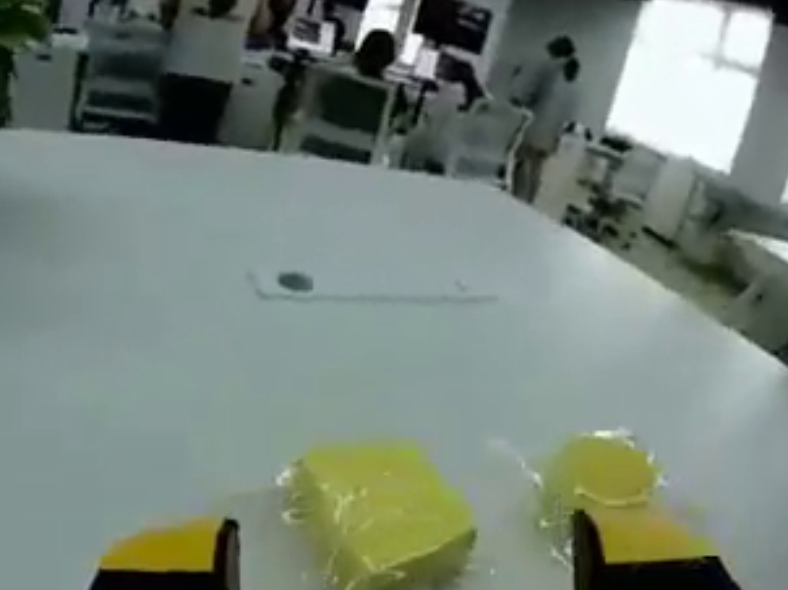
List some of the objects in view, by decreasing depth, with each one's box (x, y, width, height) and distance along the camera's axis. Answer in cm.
1. computer monitor: [287, 13, 52, 44], 338.7 cm
2. office chair: [444, 97, 86, 91], 326.2 cm
3. office chair: [76, 37, 88, 94], 270.9 cm
4. office chair: [290, 65, 107, 99], 265.2 cm
5. yellow sponge block: [540, 433, 120, 107], 33.7 cm

